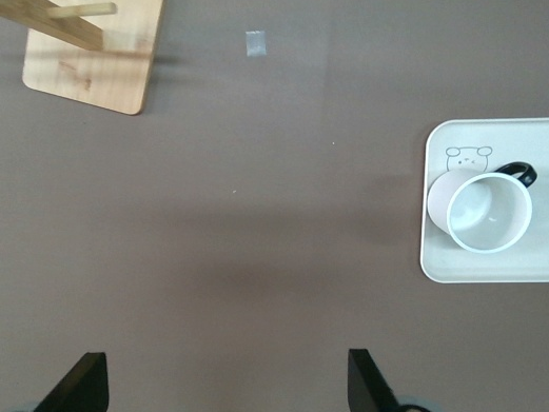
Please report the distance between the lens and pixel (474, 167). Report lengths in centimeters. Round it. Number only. 55
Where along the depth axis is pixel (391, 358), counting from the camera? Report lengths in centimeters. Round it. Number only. 60
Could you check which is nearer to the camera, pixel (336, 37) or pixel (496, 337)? pixel (336, 37)
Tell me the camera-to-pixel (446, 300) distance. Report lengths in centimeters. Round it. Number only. 58
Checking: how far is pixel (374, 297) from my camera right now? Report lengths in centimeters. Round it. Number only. 58
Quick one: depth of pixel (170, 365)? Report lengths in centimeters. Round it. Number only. 60
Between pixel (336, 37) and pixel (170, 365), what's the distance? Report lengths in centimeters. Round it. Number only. 52
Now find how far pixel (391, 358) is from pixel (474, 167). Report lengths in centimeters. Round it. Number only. 29
